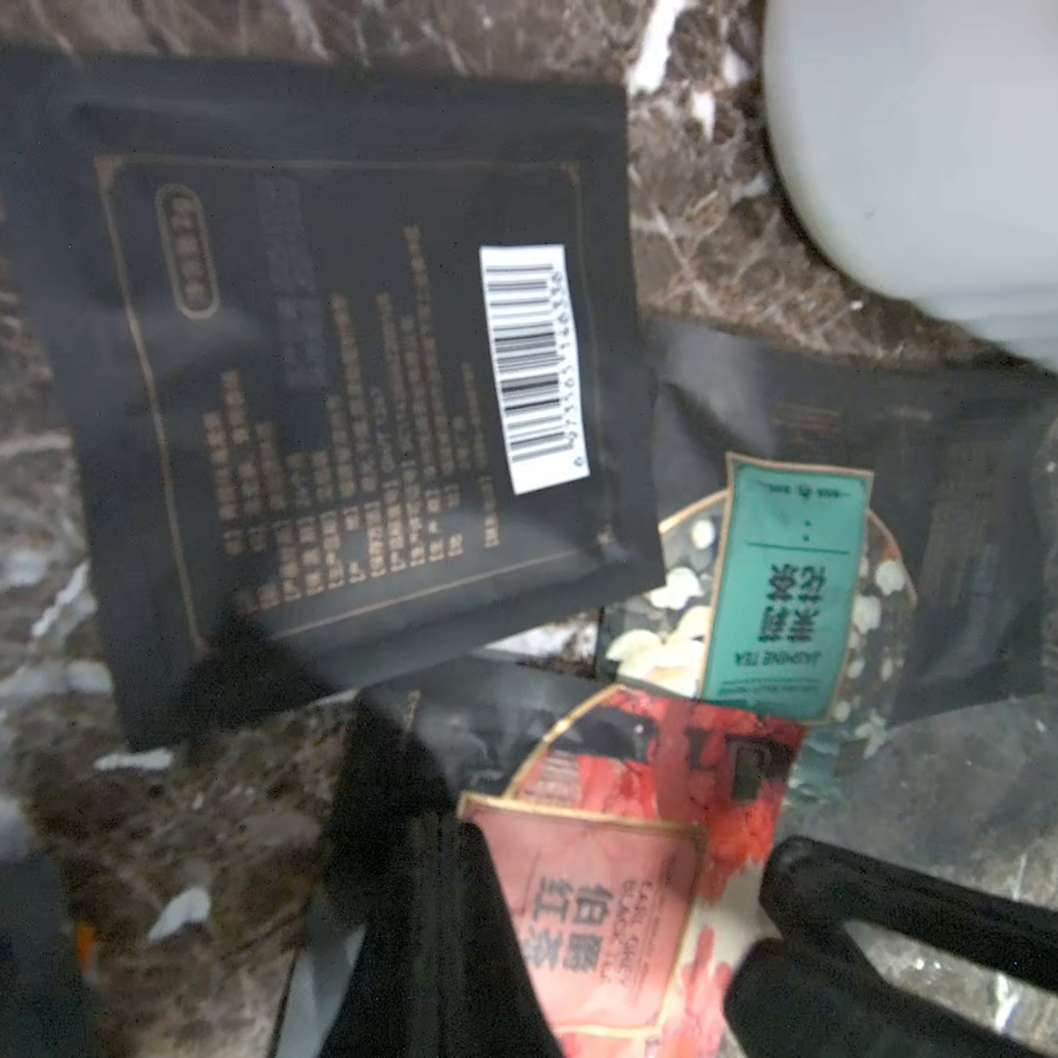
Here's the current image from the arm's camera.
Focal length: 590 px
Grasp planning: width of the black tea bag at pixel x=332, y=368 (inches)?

~3.4 inches

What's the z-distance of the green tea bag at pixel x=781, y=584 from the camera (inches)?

~4.5 inches

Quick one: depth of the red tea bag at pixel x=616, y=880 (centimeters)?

~10.1 centimeters

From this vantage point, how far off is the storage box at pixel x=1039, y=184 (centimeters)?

~7.9 centimeters

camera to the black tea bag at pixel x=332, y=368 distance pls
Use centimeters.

~8.1 centimeters

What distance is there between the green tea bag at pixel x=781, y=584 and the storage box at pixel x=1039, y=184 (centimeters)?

~6.6 centimeters

